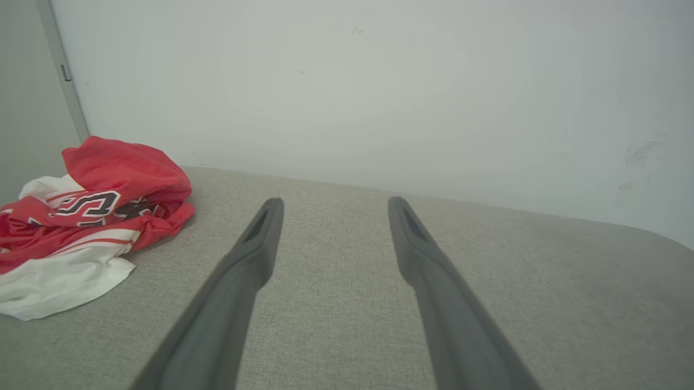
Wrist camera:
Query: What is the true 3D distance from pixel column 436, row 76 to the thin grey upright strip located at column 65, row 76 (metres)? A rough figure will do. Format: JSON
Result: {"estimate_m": 0.85}
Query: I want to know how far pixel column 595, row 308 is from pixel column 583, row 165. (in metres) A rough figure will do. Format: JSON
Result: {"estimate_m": 0.51}
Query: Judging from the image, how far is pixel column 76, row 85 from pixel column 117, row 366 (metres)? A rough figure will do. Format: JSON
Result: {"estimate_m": 0.75}
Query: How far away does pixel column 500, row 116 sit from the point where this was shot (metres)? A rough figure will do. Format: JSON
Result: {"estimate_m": 0.60}
